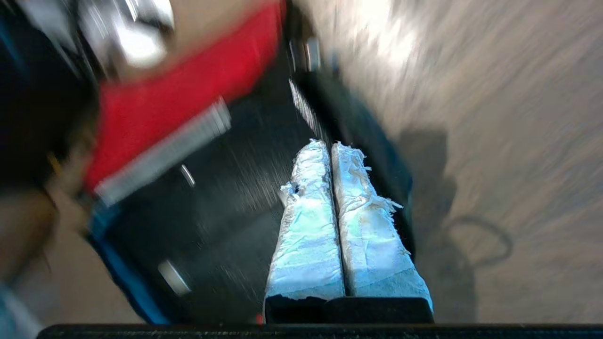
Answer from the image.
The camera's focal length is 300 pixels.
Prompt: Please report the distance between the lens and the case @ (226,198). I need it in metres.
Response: 0.275 metres

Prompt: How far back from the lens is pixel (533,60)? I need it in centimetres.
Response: 30.5 centimetres

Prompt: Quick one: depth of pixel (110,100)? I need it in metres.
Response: 0.413 metres

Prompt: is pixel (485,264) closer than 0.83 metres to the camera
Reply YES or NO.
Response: YES

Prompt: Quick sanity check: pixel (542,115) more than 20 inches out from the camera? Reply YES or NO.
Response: NO

